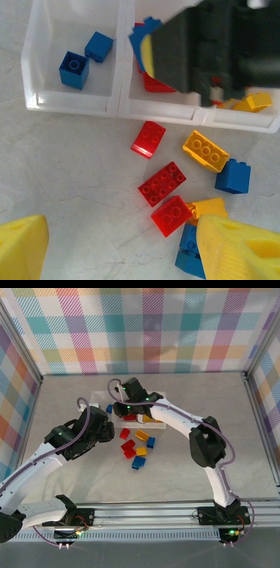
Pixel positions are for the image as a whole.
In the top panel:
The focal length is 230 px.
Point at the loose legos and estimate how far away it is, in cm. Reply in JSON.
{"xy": [162, 184], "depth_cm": 30.7}
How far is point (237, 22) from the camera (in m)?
0.130
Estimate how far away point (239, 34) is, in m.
0.134
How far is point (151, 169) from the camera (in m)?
0.331
